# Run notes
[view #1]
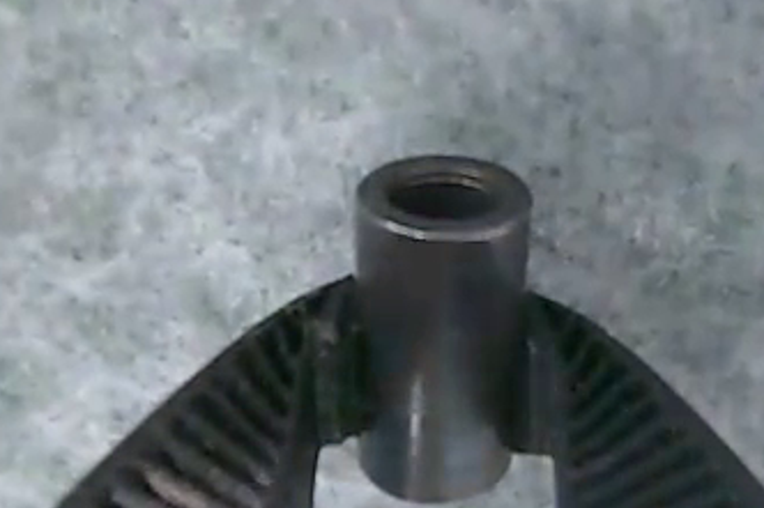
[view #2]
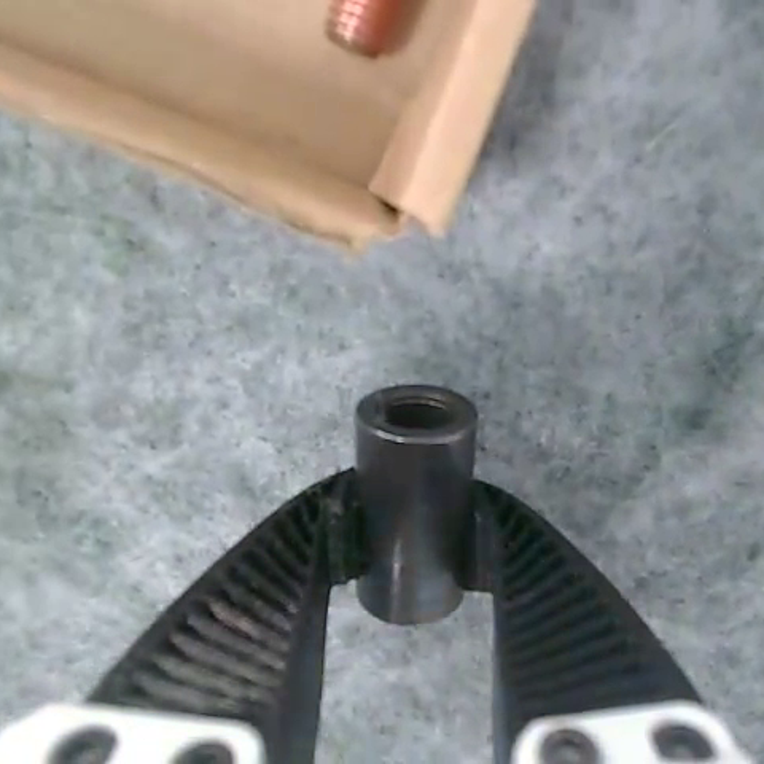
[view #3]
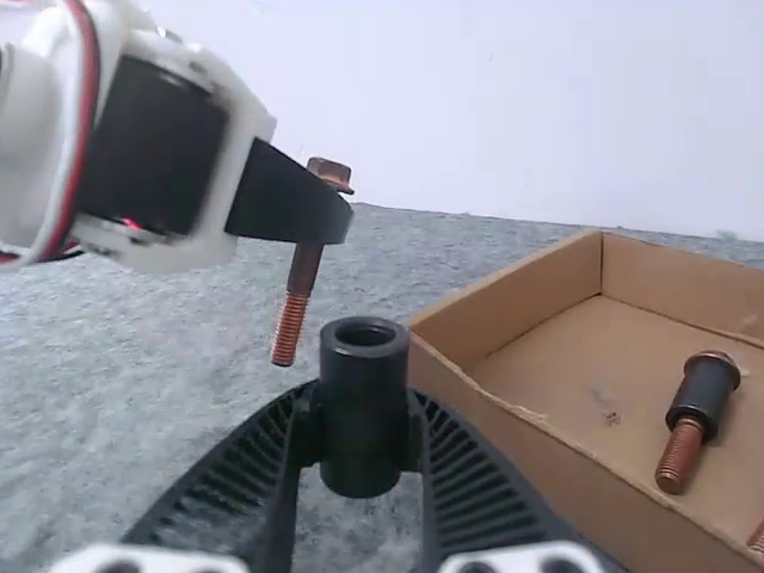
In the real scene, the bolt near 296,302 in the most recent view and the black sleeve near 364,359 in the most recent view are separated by 90 mm, point to point.
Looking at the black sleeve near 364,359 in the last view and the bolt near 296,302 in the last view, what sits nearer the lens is the black sleeve.
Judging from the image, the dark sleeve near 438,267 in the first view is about 38 mm long.
